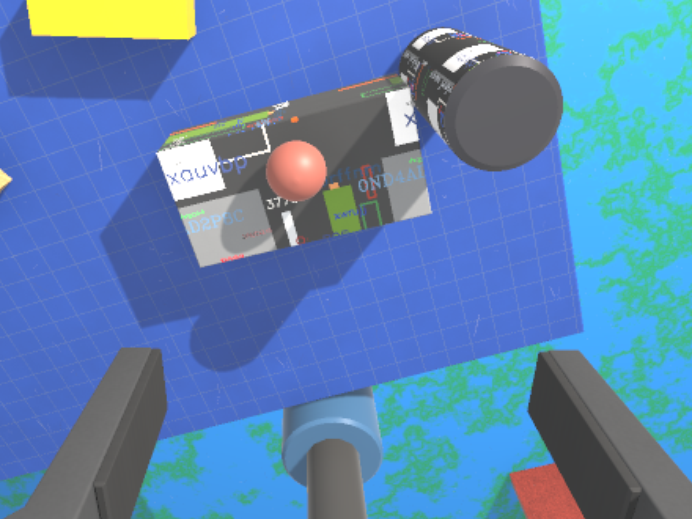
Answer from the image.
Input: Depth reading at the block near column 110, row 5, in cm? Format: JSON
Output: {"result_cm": 30.8}
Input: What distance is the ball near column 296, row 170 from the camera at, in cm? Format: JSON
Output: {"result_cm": 30.5}
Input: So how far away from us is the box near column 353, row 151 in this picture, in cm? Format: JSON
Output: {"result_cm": 33.8}
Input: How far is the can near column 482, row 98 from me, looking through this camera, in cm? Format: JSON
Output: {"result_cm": 24.7}
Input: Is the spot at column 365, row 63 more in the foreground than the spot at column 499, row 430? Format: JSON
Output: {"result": true}
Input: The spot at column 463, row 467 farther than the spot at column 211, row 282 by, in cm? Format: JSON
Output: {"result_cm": 126.5}
